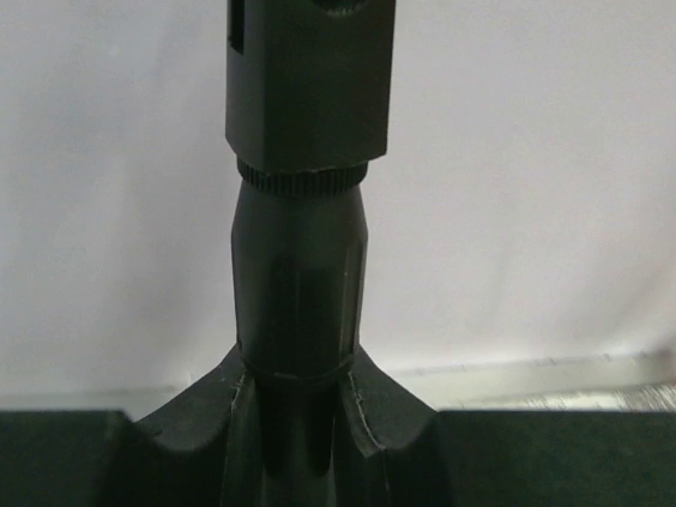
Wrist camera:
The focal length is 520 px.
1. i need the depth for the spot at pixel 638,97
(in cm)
The camera is 18.7 cm from the spot at pixel 638,97.
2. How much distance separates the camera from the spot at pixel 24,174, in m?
0.152 m from the camera.
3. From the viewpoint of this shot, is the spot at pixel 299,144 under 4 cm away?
Nope.
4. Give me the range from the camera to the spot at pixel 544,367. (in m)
Somewhere near 0.278 m.
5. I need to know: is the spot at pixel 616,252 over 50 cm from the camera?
Nope.
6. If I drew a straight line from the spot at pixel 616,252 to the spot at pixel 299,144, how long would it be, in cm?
They're about 21.9 cm apart.
